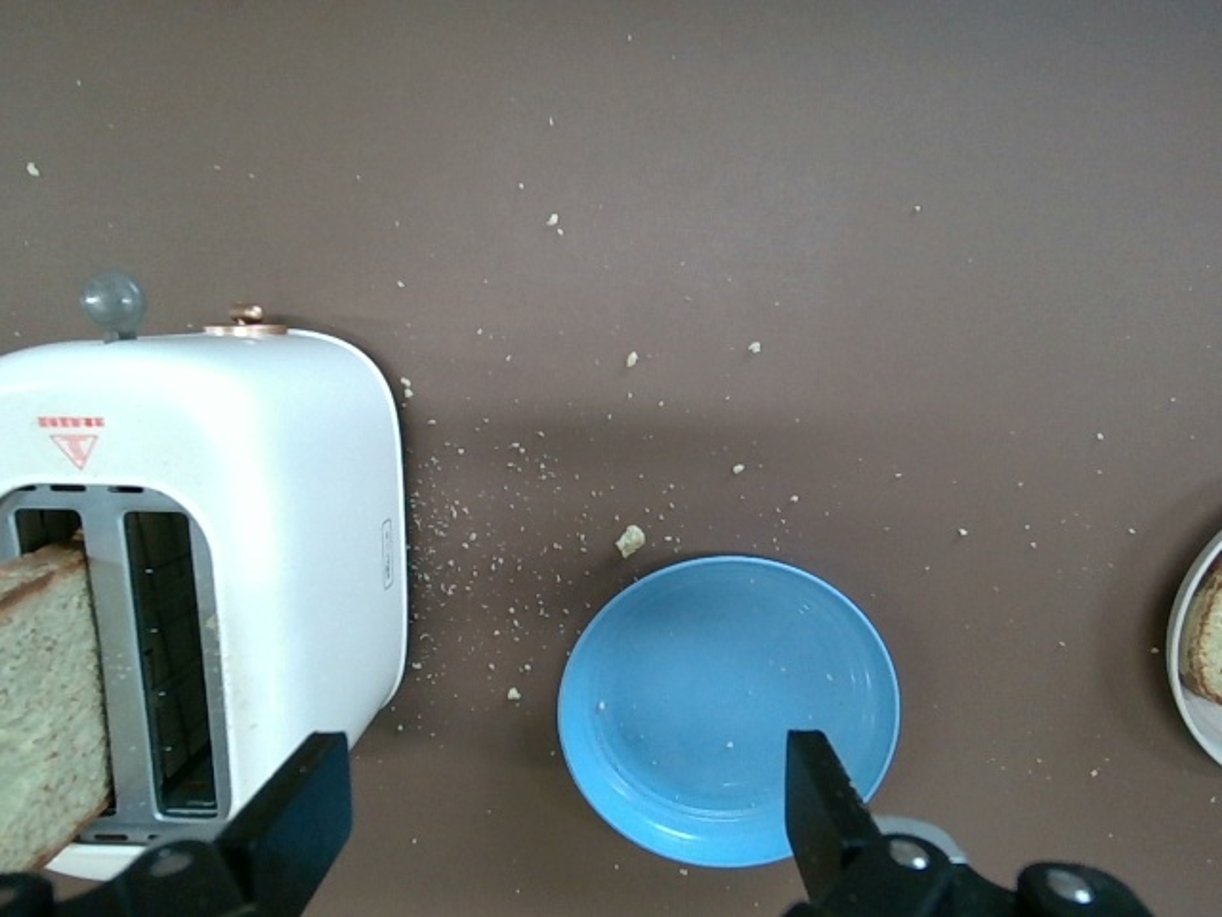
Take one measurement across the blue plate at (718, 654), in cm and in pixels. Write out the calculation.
Physical size ≈ 19.6 cm
Edges: (593, 804), (861, 611)
Size in the image = √((861 - 593)² + (804 - 611)²) = 330 px
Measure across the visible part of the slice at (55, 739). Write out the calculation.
Physical size ≈ 11.4 cm
Edges: (55, 545), (55, 854)
Size in the image = 854 - 545 = 309 px
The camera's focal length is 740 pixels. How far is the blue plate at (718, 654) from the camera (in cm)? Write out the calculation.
Depth = focal length × physical size / size in the image = 740 × 19.6 / 330 = 44.0 cm
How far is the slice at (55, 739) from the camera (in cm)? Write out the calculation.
Depth = focal length × physical size / size in the image = 740 × 11.4 / 309 = 27.3 cm
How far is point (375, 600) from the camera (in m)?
0.380
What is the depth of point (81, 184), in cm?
40.2
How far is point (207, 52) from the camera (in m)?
0.388
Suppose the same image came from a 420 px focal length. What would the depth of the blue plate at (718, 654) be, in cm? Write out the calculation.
Depth = focal length × physical size / size in the image = 420 × 19.6 / 330 = 24.9 cm
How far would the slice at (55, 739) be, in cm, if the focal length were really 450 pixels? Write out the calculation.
Depth = focal length × physical size / size in the image = 450 × 11.4 / 309 = 16.6 cm
